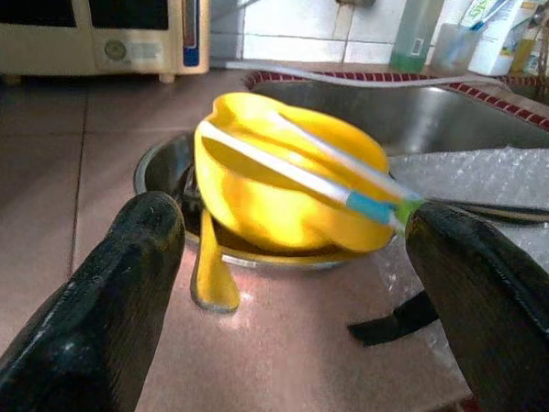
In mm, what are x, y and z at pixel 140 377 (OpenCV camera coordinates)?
(-27, 34, 74)

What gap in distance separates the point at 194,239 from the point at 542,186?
246mm

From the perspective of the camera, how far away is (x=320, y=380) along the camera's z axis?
0.147 metres

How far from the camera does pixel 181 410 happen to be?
13.0cm

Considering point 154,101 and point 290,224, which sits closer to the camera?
point 290,224

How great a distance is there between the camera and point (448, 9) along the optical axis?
0.676 meters

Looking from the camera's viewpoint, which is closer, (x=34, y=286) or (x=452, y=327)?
(x=452, y=327)

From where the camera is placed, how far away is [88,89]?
37.6 cm

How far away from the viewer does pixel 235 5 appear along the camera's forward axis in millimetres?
528

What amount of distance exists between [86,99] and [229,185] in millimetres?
261

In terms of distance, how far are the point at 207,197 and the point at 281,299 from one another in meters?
0.061

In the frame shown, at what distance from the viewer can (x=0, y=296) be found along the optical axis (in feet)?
0.525

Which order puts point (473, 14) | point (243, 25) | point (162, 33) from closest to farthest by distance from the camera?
point (162, 33)
point (243, 25)
point (473, 14)

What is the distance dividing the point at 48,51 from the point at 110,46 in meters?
0.054

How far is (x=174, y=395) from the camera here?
0.135 metres

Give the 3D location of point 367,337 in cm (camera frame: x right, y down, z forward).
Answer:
(4.2, 5.9, 16.6)

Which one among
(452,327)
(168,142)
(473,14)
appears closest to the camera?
(452,327)

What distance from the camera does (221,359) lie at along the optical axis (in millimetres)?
149

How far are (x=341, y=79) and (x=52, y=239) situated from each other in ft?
1.569

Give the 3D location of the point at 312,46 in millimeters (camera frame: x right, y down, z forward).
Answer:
(63, -264, 612)

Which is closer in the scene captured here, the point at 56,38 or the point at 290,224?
the point at 290,224

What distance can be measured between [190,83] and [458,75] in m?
0.507

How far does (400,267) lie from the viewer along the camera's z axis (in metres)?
0.194
